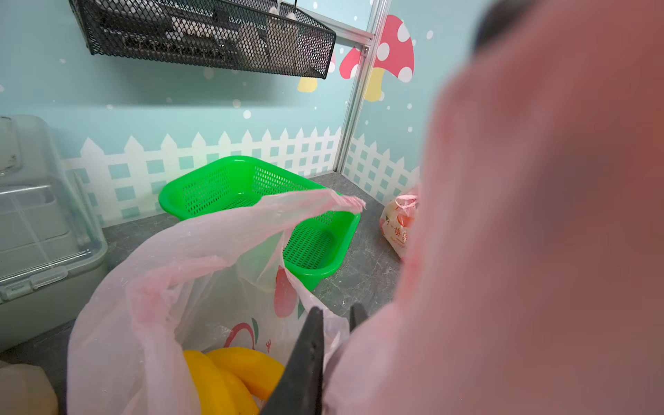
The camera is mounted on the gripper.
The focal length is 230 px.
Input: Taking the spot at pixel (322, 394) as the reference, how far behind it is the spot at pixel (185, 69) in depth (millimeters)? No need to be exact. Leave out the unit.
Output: 404
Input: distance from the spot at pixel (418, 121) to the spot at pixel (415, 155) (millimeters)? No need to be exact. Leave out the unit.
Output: 96
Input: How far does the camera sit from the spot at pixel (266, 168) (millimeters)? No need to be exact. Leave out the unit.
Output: 626
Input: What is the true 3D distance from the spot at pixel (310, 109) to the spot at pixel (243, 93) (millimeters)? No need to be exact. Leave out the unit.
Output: 228
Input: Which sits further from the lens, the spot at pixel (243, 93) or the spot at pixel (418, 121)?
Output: spot at pixel (418, 121)
